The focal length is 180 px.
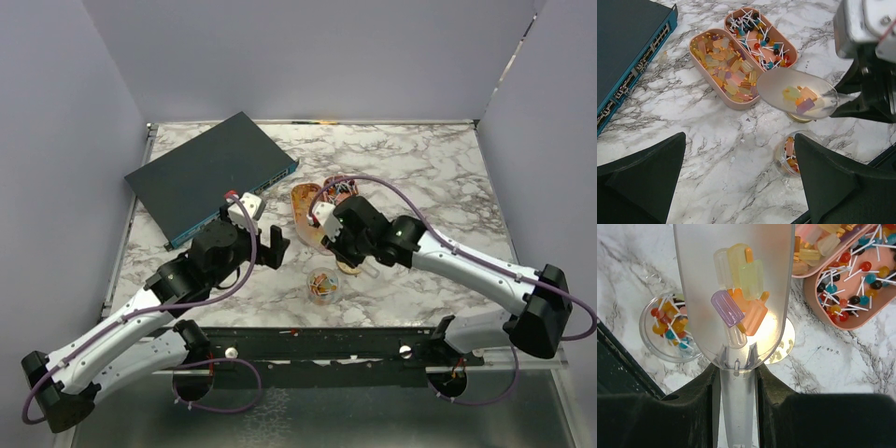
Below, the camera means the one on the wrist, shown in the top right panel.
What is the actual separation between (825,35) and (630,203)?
22.37 inches

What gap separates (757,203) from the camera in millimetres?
336

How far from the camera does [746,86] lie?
395 millimetres

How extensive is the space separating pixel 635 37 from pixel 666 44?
6.8 centimetres

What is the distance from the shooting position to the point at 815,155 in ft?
0.338

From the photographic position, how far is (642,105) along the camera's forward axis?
364 mm

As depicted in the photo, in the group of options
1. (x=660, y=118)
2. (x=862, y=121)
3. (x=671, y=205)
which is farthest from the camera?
(x=862, y=121)

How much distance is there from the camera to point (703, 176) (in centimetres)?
33.8

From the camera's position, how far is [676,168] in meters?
0.130

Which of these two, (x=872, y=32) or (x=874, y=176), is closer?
(x=874, y=176)

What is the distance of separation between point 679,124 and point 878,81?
1.072 feet

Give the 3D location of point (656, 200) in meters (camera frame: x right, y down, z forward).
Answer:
(-0.051, 0.048, 0.101)

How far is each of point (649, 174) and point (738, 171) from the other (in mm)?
269

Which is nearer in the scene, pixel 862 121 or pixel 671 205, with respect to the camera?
pixel 671 205

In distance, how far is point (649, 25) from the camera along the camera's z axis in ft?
1.241

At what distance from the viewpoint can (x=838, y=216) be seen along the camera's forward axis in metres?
0.078

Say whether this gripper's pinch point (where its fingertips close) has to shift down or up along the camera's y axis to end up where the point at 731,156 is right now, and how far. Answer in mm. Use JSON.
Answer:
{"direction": "down", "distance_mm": 64}

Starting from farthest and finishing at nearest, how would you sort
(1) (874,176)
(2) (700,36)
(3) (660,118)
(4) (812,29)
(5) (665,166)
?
(4) (812,29), (2) (700,36), (3) (660,118), (5) (665,166), (1) (874,176)

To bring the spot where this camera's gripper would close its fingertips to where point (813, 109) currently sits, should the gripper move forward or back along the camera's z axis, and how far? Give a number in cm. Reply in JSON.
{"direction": "forward", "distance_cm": 9.8}

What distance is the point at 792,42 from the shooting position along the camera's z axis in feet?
1.578

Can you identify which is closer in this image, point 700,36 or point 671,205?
point 671,205

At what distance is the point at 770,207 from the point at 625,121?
32.0 centimetres

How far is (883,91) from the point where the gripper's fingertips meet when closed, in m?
0.125

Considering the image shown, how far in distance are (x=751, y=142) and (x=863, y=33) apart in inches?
11.36

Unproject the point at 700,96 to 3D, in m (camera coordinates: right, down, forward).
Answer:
(-0.100, -0.038, 0.390)

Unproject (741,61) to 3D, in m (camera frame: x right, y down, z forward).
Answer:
(-0.014, -0.116, 0.404)

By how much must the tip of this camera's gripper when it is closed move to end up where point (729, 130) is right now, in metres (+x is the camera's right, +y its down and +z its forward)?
(-0.032, 0.013, 0.226)
